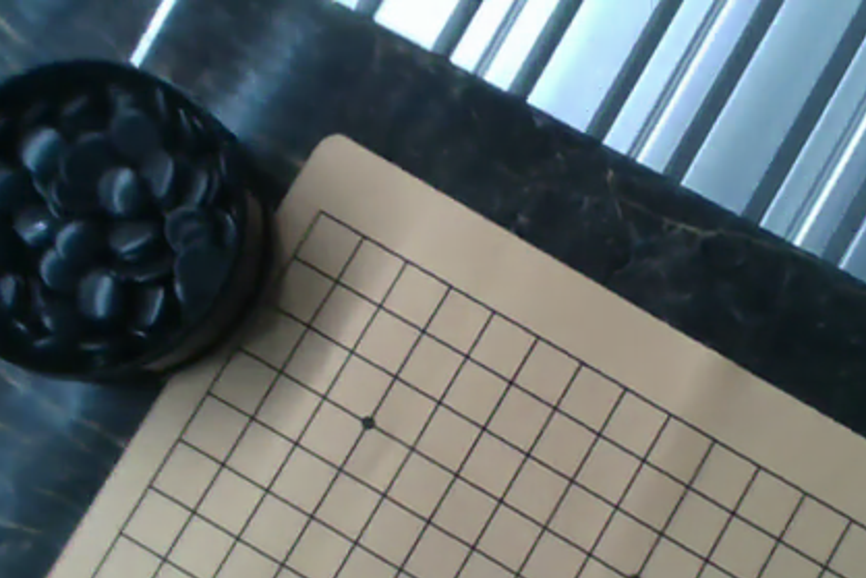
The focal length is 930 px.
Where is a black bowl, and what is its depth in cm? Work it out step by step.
Pixel: (67, 96)
Edge pixels: (96, 61), (96, 378)
Span in pixels = 378 - 61 = 317 px
True span ~ 12.9 cm
Depth = focal length * true span / span in pixels = 930 * 12.9 / 317 = 37.8 cm
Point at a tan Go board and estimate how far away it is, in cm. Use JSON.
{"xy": [576, 458], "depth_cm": 41.2}
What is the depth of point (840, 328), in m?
0.417
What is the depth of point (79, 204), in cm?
37.9
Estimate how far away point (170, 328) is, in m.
0.375
